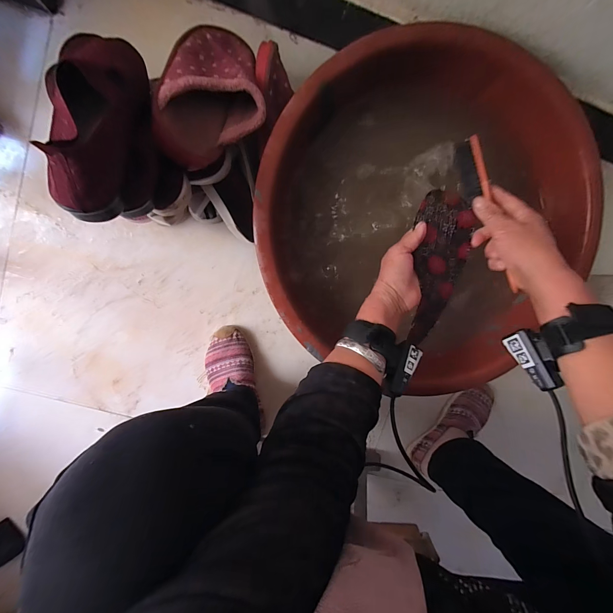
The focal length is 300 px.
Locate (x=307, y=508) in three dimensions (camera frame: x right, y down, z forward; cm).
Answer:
(0.1, 13.5, 19.8)

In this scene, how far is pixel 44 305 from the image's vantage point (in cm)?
54.1

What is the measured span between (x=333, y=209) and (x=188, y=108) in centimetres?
24.6

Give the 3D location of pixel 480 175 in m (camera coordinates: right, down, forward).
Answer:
(0.228, -0.172, 0.388)

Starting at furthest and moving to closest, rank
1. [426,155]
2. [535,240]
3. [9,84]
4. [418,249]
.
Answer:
[9,84] → [426,155] → [418,249] → [535,240]

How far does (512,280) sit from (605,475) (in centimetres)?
20.4

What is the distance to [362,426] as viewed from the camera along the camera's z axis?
0.29 meters

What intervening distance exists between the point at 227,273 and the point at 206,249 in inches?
2.27

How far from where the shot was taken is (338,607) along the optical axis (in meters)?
0.16

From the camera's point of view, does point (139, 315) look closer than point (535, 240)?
No

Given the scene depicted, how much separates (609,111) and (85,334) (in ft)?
3.21

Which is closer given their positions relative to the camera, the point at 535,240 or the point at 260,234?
the point at 535,240

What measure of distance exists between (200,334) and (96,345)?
0.19 meters

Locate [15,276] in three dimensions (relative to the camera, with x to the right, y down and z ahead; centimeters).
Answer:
(-53.4, -5.5, 54.3)

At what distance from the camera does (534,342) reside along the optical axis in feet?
1.07

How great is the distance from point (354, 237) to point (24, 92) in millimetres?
643

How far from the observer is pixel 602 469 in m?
0.25

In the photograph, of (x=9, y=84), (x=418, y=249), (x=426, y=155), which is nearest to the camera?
(x=418, y=249)

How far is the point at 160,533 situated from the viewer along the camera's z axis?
18.0 centimetres

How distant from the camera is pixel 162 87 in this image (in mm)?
362

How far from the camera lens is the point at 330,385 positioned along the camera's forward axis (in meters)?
0.29

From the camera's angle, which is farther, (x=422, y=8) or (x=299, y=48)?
(x=299, y=48)

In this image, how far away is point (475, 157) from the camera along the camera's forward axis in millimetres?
394
